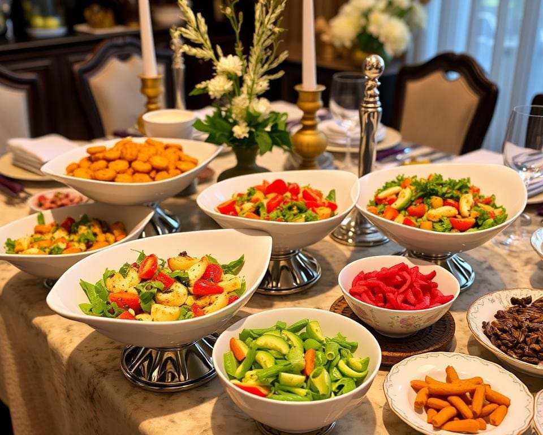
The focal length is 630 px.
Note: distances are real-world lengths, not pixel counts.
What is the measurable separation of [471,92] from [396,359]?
1.55 m

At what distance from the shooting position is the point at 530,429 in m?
0.84

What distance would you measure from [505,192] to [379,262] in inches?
13.4

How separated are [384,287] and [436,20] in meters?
2.78

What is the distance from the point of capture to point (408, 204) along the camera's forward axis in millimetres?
1209

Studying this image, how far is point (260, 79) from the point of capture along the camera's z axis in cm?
140

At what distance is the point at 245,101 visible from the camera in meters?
1.38

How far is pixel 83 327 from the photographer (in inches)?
43.3

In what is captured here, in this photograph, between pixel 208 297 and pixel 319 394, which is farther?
pixel 208 297

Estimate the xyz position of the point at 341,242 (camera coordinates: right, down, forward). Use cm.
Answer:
(15, 5, 138)

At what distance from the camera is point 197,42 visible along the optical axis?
56.2 inches

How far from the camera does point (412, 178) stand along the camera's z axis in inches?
50.5

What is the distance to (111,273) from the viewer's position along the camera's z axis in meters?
1.00

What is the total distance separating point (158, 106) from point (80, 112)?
210cm

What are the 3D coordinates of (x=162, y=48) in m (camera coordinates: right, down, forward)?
(-0.65, -1.00, 3.74)

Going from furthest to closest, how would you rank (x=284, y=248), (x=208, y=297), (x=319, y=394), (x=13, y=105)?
(x=13, y=105), (x=284, y=248), (x=208, y=297), (x=319, y=394)

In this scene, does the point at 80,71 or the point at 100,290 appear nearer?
the point at 100,290

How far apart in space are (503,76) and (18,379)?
2.71m

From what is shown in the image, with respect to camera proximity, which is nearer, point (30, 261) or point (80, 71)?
point (30, 261)

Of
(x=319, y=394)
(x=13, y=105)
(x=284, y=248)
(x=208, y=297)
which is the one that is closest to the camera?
(x=319, y=394)

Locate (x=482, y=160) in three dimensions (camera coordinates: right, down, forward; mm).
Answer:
(575, -155, 1717)

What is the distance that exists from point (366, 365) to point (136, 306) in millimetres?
344

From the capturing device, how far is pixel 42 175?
168cm
